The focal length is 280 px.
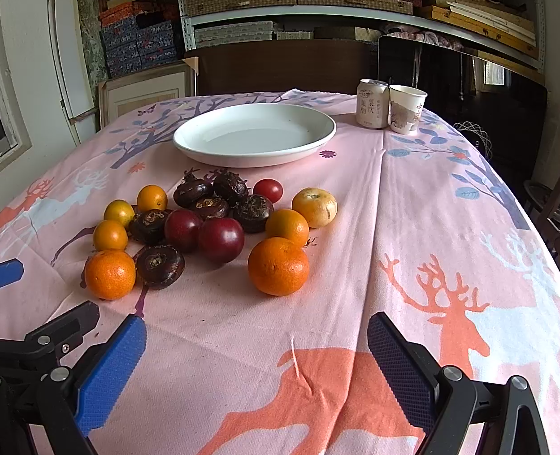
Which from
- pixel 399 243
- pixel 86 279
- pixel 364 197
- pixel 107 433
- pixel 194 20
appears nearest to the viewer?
pixel 107 433

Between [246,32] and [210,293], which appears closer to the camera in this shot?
[210,293]

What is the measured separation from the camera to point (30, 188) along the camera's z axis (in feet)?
1.210

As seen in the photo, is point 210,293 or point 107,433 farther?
point 210,293

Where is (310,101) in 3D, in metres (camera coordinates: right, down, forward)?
(0.078, -0.304, 0.617)

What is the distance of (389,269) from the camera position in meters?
0.222

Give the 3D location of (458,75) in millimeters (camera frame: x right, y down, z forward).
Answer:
(811, -680, 903)

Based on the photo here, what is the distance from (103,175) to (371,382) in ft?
1.548

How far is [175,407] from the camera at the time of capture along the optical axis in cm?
13.5

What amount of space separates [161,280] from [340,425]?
0.556 feet

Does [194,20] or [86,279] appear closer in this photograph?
[86,279]

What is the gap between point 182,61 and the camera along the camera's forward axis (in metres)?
1.140

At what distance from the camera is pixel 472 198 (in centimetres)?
29.0

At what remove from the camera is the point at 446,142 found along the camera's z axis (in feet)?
1.384

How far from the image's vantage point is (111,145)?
1.617 ft

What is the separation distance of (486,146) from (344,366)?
4.610ft

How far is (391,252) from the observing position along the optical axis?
239 mm

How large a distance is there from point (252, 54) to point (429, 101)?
841 millimetres

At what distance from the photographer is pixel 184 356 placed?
0.165m

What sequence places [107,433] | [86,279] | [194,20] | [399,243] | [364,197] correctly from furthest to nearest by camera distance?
[194,20] > [364,197] > [399,243] > [86,279] > [107,433]

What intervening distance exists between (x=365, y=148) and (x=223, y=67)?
1086mm

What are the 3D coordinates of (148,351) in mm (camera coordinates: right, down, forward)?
(-92, 88, 166)

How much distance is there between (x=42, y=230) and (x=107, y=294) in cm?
22.6
